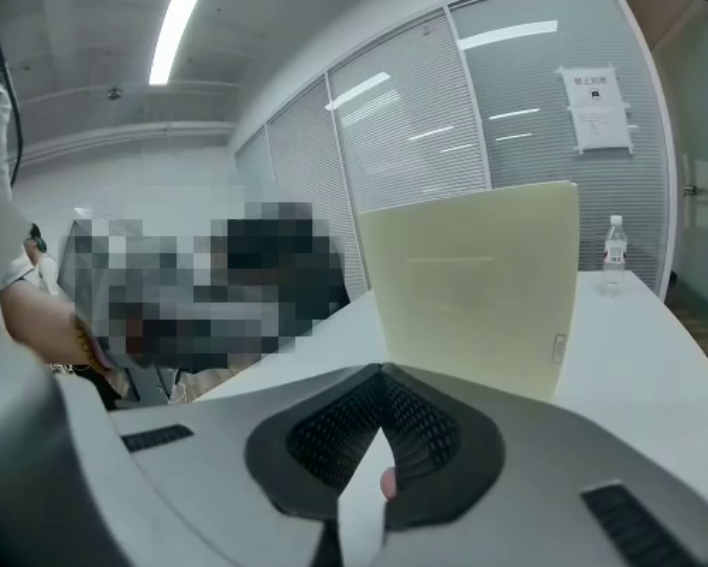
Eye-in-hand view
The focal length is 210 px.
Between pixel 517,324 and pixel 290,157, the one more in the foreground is pixel 517,324.
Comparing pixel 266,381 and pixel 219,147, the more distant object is pixel 219,147.
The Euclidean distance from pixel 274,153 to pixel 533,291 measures 2750 mm.
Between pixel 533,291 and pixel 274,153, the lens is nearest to pixel 533,291.
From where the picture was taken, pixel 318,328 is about 663 mm away.
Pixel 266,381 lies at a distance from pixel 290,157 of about 2240 mm.
